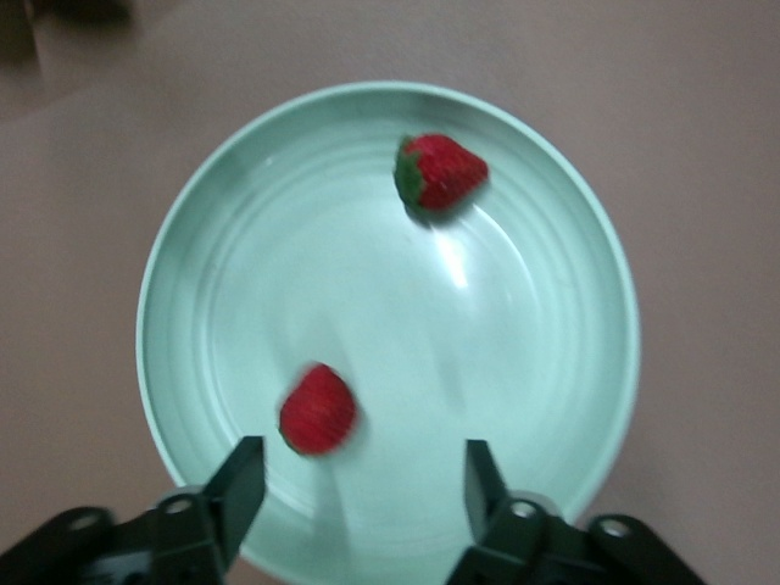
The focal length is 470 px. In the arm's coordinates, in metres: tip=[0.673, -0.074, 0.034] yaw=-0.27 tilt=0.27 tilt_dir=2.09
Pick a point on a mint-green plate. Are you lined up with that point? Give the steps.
Mint-green plate: pixel (485, 323)
Where the gripper would land: (384, 454)
Gap right in the image ≈ 0.043 m
Gap up in the image ≈ 0.053 m
Image right, in the arm's axes = (cos(yaw), sin(yaw)) = (cos(-0.27), sin(-0.27)) = (0.964, -0.267)
Image up, in the arm's axes = (-sin(yaw), cos(yaw)) = (0.267, 0.964)
Move = gap right × image right + gap up × image up = 0.043 × (0.964, -0.267) + 0.053 × (0.267, 0.964) = (0.056, 0.040) m
New position = tip + move = (0.673, -0.074) + (0.056, 0.040) = (0.729, -0.034) m
Distance to move = √(0.056² + 0.040²) = 0.069 m
Lined up (within 0.02 m)? 0.069 ≥ 0.02, so no
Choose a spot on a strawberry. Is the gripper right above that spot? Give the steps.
Strawberry: pixel (318, 413)
Where the gripper would land: (384, 454)
Gap right in the image ≈ -0.023 m
Gap up in the image ≈ 0.019 m
Image right, in the arm's axes = (cos(yaw), sin(yaw)) = (cos(-0.27), sin(-0.27)) = (0.964, -0.267)
Image up, in the arm's axes = (-sin(yaw), cos(yaw)) = (0.267, 0.964)
Move = gap right × image right + gap up × image up = -0.023 × (0.964, -0.267) + 0.019 × (0.267, 0.964) = (-0.017, 0.024) m
New position = tip + move = (0.673, -0.074) + (-0.017, 0.024) = (0.656, -0.050) m
Distance to move = √((-0.017)² + 0.024²) = 0.029 m
Lined up (within 0.02 m)? 0.029 ≥ 0.02, so no
